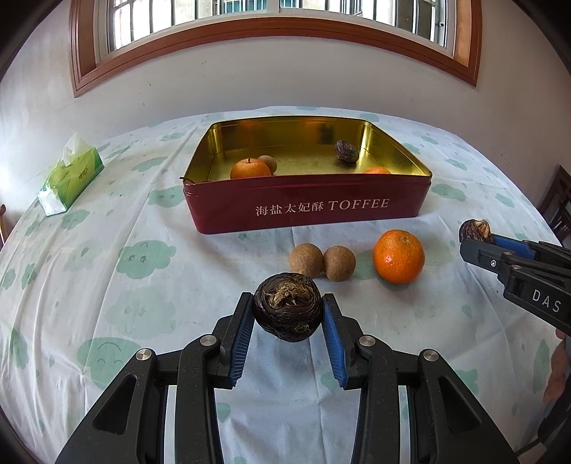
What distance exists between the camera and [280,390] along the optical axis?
105 millimetres

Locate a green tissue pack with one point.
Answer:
[70,176]

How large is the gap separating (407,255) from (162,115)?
77.9 cm

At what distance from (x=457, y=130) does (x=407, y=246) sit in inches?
35.45

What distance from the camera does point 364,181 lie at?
0.555 ft

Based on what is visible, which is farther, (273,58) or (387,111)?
(387,111)

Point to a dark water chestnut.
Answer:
(287, 307)

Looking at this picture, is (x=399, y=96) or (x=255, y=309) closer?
(x=255, y=309)

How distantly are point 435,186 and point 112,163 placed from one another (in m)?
0.580

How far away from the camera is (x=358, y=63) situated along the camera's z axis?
48.2cm

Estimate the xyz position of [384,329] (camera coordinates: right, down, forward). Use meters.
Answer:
(0.066, 0.060, 0.130)

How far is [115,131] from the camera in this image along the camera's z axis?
0.551 m

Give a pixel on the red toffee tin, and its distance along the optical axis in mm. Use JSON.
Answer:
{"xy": [310, 207], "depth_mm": 183}

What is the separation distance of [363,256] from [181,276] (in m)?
0.148

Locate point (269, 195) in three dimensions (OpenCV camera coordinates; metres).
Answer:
(-0.014, -0.036, 0.168)

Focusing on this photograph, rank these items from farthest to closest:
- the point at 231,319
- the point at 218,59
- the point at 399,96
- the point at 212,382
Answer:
the point at 399,96
the point at 218,59
the point at 231,319
the point at 212,382

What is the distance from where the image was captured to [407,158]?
0.217 meters

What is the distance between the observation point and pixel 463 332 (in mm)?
119

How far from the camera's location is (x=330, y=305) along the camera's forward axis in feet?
0.337

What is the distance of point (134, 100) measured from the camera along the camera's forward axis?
0.493 meters
